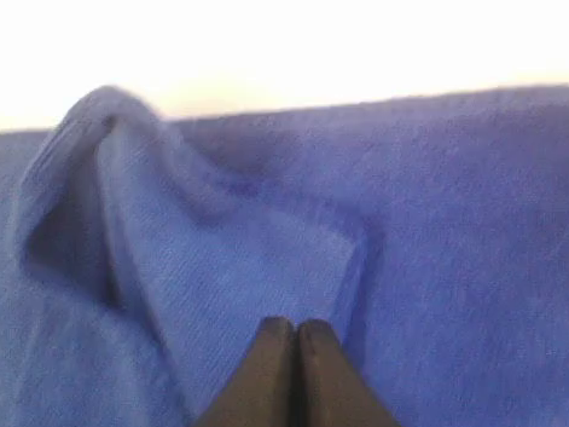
**I need to know which of the surface at [401, 299] and the surface at [197, 22] is farther from the camera.**
The surface at [197, 22].

**I need to know which of the surface at [417, 132] and the surface at [288, 400] is farther from the camera.**
The surface at [417, 132].

**I need to know which of the surface at [218, 235] and the surface at [25, 70] is farther from the camera.**
The surface at [25, 70].

